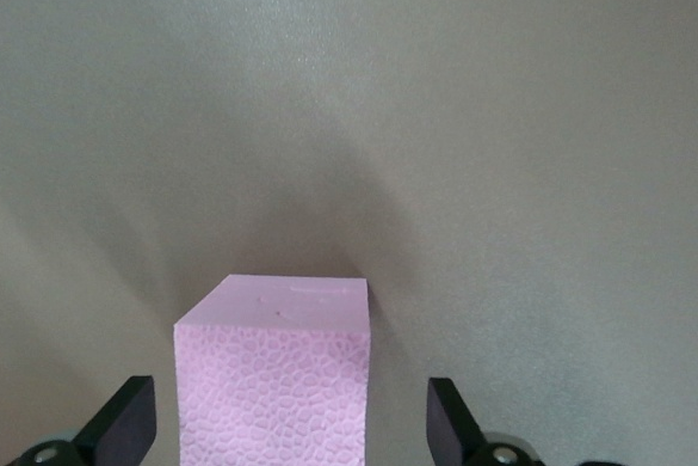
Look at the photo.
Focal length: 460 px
The pink block at <272, 349> sits 3.7 cm from the gripper's fingertips.
